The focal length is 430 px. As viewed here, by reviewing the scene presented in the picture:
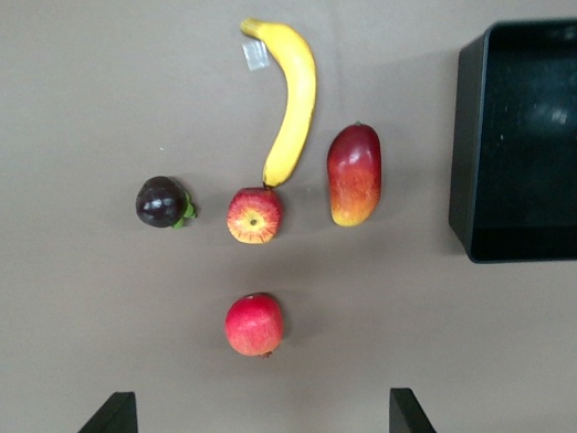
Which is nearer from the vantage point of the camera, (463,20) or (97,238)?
(463,20)

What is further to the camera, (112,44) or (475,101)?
(112,44)

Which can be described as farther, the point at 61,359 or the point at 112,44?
the point at 61,359

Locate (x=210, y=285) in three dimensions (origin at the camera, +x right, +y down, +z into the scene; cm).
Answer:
(-10.7, 9.6, 58.9)

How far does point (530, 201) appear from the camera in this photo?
538mm

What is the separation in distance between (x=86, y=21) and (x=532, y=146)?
0.549 m

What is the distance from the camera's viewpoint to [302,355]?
2.004 ft

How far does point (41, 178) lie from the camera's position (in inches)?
22.01

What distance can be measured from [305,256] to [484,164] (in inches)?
9.96

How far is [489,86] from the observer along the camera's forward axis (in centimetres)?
50.6

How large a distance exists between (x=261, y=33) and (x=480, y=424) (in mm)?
628

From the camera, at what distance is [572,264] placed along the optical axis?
1.830ft

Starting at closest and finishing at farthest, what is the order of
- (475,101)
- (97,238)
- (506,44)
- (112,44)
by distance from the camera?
(475,101)
(506,44)
(112,44)
(97,238)

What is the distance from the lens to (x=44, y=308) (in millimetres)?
610

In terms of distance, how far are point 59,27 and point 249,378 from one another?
0.520m

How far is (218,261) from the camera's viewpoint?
57.9cm

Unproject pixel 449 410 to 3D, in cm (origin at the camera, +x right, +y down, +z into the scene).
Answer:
(24.2, 29.2, 62.5)

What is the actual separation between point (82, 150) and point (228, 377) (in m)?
0.374

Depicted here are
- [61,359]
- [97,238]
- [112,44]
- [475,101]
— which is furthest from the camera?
[61,359]

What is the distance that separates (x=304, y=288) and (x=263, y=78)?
275 millimetres

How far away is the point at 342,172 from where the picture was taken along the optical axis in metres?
0.487

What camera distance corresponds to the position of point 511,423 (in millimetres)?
625

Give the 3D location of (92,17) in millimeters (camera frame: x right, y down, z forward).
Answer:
(-227, -230, 505)
